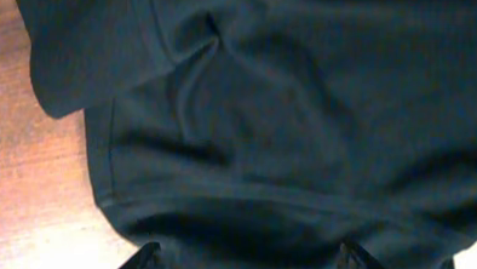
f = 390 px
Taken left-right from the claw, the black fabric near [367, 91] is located 60 millimetres to the right.
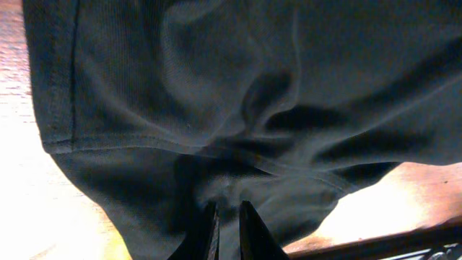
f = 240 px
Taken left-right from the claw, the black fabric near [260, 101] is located 17 millimetres to the right.
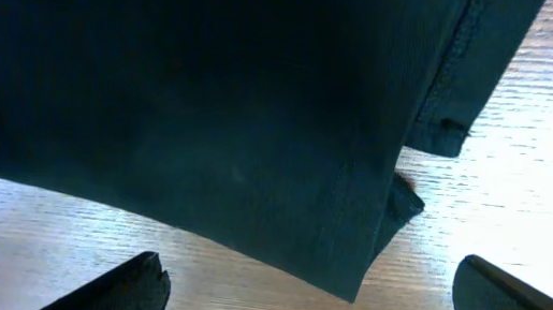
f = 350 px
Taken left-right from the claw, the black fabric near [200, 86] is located 39 millimetres to the left.
